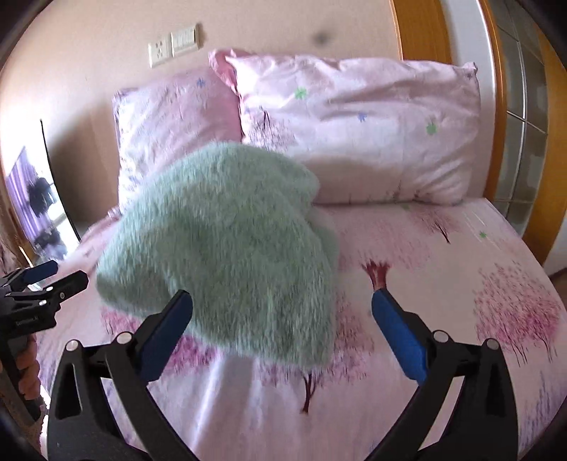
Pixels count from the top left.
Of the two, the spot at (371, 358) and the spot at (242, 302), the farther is the spot at (371, 358).
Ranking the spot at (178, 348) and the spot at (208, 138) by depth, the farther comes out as the spot at (208, 138).
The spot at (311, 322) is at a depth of 0.152 meters.
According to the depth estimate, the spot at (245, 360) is 0.196 meters from the camera.
